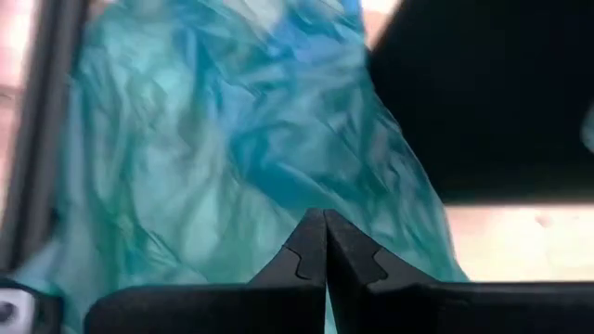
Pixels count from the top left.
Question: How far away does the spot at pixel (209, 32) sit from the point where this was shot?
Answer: 22.2 cm

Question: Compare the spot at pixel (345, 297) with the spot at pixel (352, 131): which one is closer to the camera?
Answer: The spot at pixel (345, 297)

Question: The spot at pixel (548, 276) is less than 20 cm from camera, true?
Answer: Nope

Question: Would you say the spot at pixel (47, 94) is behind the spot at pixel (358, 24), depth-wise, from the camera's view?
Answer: Nope

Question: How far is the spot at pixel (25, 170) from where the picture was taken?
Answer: 16.7 cm

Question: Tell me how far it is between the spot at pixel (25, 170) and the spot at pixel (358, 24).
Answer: 25.7 cm

